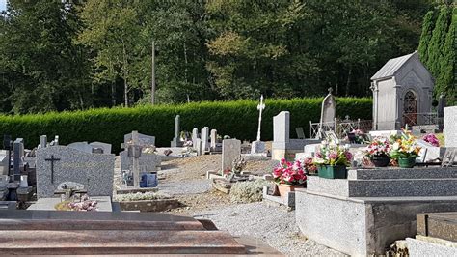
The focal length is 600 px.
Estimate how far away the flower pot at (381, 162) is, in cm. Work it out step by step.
Opposite edges: (370, 161), (390, 161)
True span ~ 26.7 cm
Span in the image = 390 - 370 = 20 px
Depth = focal length * true span / span in the image = 600 * 26.7 / 20 = 801.0 cm
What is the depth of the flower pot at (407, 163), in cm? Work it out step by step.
Opposite edges: (398, 163), (415, 162)
True span ~ 22.7 cm
Span in the image = sqrt((415 - 398)**2 + (163 - 162)**2) = 17 px
Depth = focal length * true span / span in the image = 600 * 22.7 / 17 = 801.2 cm
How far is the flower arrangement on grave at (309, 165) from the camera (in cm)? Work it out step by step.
Opposite edges: (307, 157), (312, 174)
True span ~ 29.2 cm
Span in the image = sqrt((312 - 307)**2 + (174 - 157)**2) = 18 px
Depth = focal length * true span / span in the image = 600 * 29.2 / 18 = 973.3 cm
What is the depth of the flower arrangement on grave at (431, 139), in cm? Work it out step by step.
Opposite edges: (422, 137), (439, 145)
True span ~ 37.6 cm
Span in the image = sqrt((439 - 422)**2 + (145 - 137)**2) = 19 px
Depth = focal length * true span / span in the image = 600 * 37.6 / 19 = 1187.4 cm
